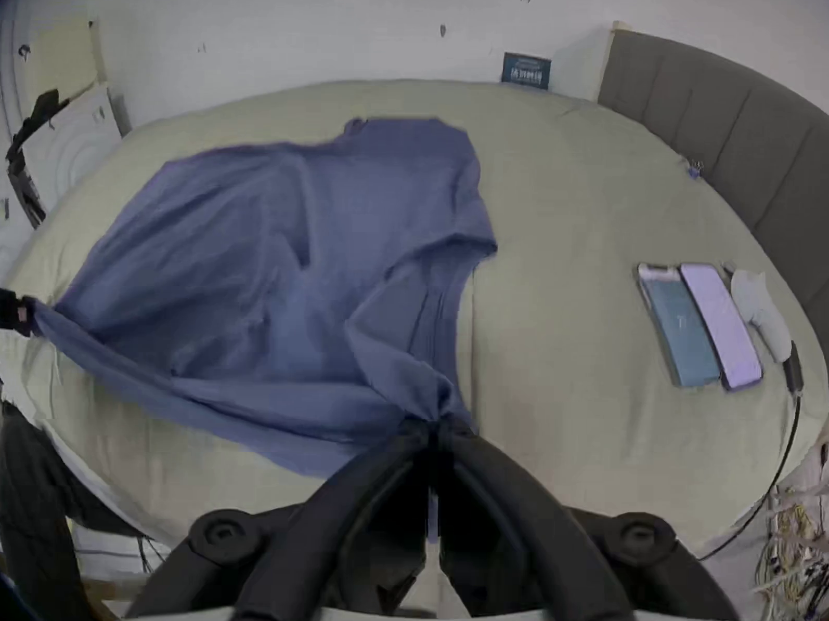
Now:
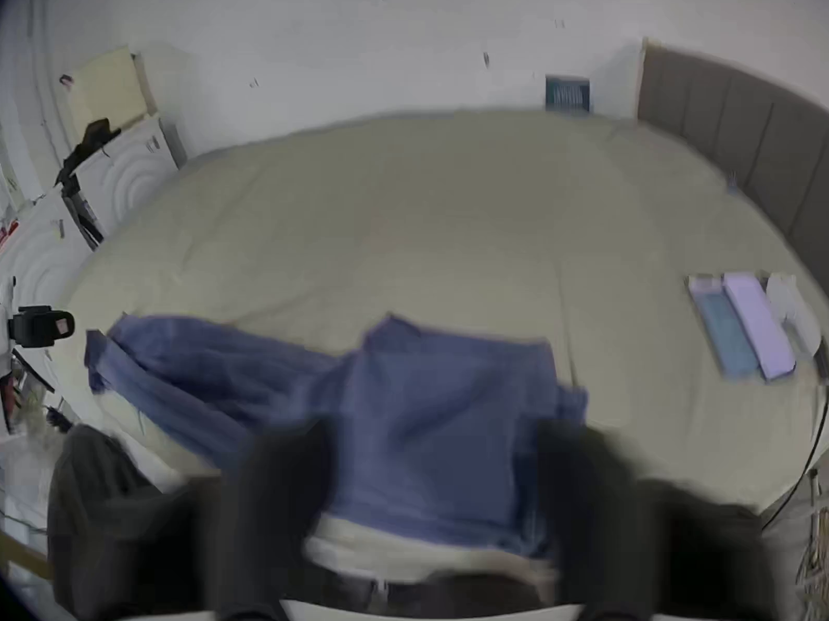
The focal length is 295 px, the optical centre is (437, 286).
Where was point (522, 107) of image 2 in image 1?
[475, 81]
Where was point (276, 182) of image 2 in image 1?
[202, 150]
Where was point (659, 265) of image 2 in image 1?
[603, 247]
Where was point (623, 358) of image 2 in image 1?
[544, 357]
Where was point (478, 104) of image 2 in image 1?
[429, 77]
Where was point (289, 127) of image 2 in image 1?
[234, 95]
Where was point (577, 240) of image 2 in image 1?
[504, 212]
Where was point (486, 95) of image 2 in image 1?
[439, 67]
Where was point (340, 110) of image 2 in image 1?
[286, 79]
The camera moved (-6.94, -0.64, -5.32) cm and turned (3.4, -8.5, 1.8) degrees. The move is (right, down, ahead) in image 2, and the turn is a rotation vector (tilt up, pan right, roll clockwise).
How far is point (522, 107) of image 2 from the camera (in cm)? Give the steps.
In image 1: (475, 81)
Lens distortion: too large to triangulate
Depth ≈ 96.2 cm
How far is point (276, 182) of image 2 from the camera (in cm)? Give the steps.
In image 1: (202, 150)
Lens distortion: too large to triangulate
Depth ≈ 62.2 cm
